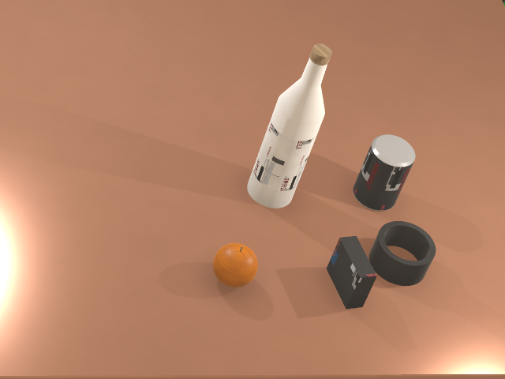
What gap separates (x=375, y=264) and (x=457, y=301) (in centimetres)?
14.1

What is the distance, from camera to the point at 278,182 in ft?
8.102

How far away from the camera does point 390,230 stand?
2.483m

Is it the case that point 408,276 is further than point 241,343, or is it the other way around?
point 408,276

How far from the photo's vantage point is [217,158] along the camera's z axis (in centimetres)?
255.9

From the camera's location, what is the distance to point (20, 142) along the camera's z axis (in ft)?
8.091

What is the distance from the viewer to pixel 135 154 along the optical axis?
251.5 centimetres

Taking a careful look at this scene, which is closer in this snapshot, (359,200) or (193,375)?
(193,375)

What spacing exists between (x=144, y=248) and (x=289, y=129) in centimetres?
28.7

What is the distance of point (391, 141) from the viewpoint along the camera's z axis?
2529 mm

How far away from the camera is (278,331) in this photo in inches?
91.45

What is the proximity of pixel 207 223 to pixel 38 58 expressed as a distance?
43.5 cm

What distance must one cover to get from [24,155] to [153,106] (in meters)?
0.265

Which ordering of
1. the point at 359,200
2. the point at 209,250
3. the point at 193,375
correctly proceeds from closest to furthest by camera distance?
1. the point at 193,375
2. the point at 209,250
3. the point at 359,200

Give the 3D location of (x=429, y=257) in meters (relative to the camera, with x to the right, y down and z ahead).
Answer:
(0.277, 0.106, 2.451)

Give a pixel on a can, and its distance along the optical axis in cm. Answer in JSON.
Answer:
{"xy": [383, 172], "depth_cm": 250.7}

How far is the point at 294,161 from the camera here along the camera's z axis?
96.08 inches

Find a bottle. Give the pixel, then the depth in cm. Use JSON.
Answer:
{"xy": [290, 135], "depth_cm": 240.2}

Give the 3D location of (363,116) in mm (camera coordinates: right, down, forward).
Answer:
(194, -128, 2735)
